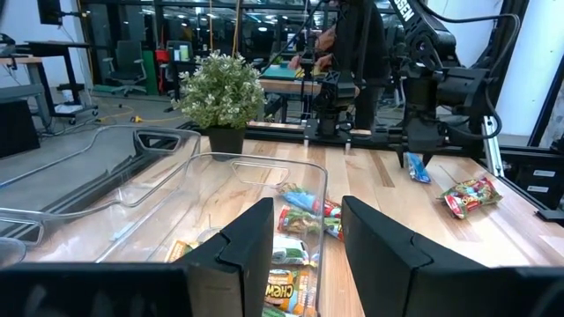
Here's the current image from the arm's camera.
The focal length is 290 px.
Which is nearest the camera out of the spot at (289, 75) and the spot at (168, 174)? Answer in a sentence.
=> Comparing the spot at (289, 75) and the spot at (168, 174), the smaller distance from the camera belongs to the spot at (168, 174).
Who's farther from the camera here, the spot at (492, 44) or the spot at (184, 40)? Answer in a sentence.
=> In this photo, of the spot at (492, 44) and the spot at (184, 40), the more distant one is the spot at (184, 40).
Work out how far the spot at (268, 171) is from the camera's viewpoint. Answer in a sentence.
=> The range from the camera to the spot at (268, 171) is 24.0 in.
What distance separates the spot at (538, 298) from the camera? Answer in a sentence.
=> The depth of the spot at (538, 298) is 1.4 in.
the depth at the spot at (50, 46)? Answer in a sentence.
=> In this image, the depth of the spot at (50, 46) is roughly 153.2 in.
